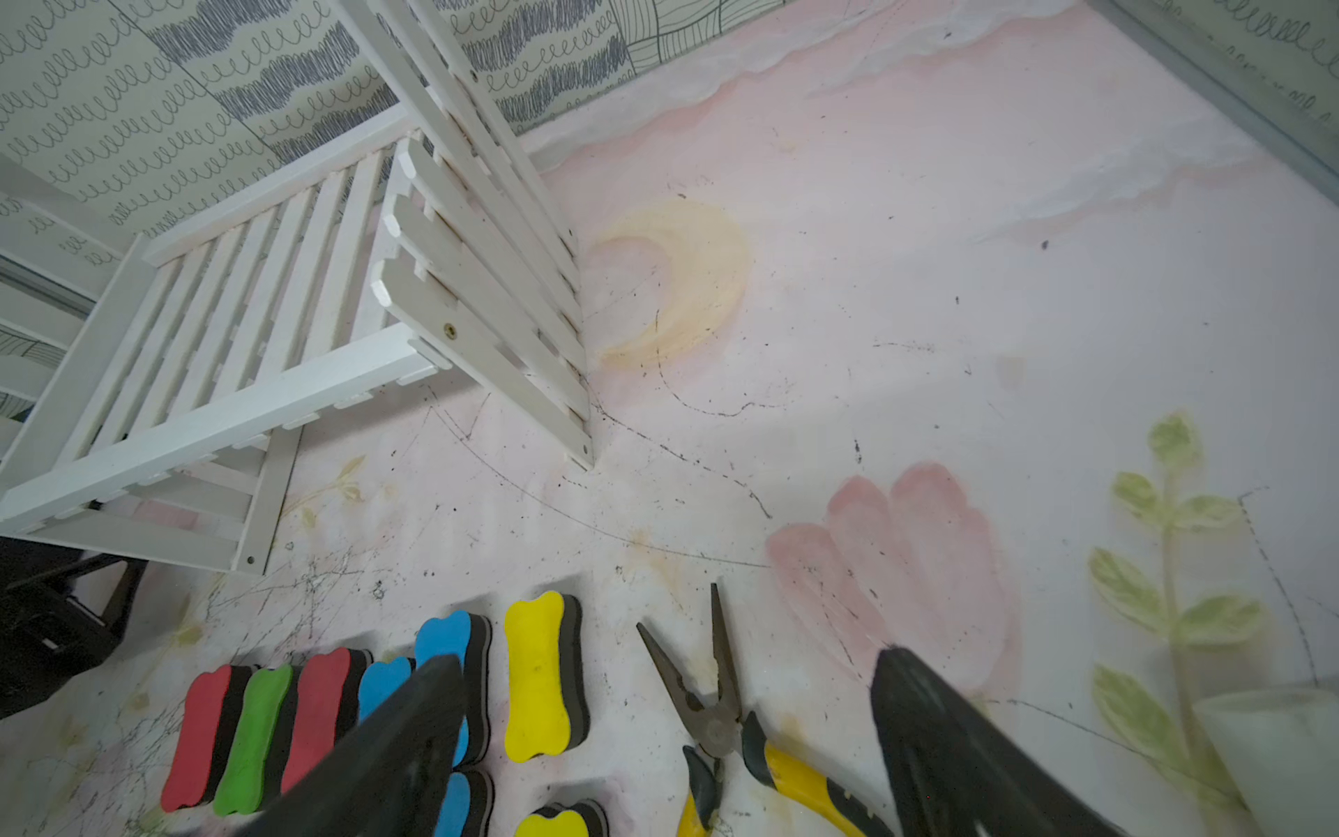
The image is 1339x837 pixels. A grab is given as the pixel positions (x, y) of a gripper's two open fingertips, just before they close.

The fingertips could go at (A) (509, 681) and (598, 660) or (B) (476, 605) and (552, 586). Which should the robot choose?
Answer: A

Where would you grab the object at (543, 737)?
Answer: [[506, 683], [602, 661]]

